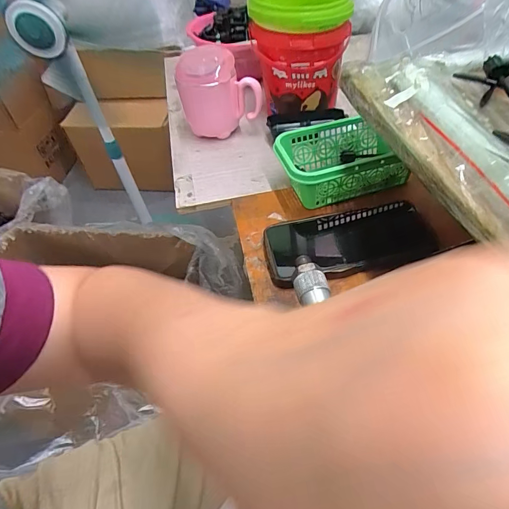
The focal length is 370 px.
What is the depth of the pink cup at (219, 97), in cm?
51.1
